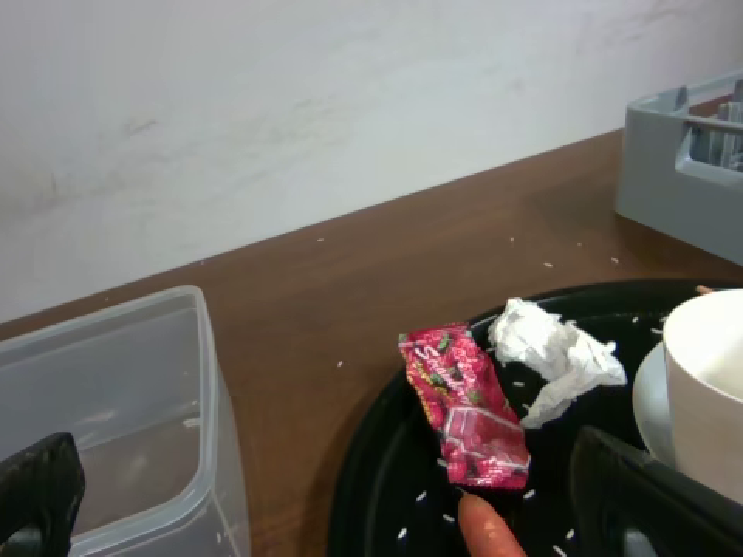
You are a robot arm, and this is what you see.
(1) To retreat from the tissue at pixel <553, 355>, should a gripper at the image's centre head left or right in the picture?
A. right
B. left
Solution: B
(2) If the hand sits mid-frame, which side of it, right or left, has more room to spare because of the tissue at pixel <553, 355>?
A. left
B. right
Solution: A
